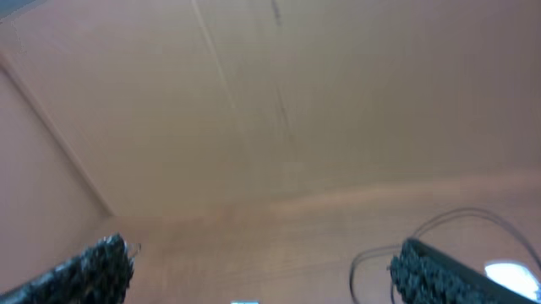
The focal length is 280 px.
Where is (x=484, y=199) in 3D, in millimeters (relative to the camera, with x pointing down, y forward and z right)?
(114, 633, 505)

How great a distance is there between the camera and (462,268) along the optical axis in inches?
2.75

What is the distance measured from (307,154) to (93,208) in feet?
2.97

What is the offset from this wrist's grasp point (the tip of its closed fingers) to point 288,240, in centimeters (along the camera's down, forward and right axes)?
(20.4, 63.6, 5.5)

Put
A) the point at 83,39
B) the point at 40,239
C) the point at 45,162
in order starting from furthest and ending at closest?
the point at 45,162 → the point at 40,239 → the point at 83,39

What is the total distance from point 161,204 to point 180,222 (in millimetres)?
157

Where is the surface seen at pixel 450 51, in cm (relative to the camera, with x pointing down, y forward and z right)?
(-22.2, 61.1, 41.1)

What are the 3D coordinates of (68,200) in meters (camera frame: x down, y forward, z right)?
(0.188, 1.023, -0.753)

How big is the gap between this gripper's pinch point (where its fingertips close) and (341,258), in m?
0.60

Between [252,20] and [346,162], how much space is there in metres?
0.47

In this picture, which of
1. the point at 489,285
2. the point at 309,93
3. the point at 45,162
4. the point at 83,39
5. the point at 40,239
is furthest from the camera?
the point at 45,162

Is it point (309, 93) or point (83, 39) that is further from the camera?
point (83, 39)

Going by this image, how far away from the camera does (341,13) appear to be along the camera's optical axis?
61.6cm

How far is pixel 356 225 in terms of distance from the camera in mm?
699

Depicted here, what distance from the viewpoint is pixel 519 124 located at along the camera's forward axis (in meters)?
0.66

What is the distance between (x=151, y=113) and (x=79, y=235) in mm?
592

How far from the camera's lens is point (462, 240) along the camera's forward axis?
57.1 centimetres

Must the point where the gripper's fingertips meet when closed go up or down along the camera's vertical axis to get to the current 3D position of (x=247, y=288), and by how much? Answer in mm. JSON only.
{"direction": "down", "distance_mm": 294}

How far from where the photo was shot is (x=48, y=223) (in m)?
0.95

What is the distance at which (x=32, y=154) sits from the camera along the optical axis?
94.3 centimetres

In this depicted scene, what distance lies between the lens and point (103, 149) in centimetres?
98.2

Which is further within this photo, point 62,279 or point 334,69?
point 334,69

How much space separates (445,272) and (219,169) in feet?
2.86

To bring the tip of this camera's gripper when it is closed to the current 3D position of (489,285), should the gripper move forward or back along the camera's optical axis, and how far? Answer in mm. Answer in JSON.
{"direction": "back", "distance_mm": 33}

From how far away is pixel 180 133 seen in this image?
0.87 m

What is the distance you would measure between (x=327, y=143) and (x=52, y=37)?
2.806 feet

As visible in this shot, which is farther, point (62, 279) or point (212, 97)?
point (212, 97)
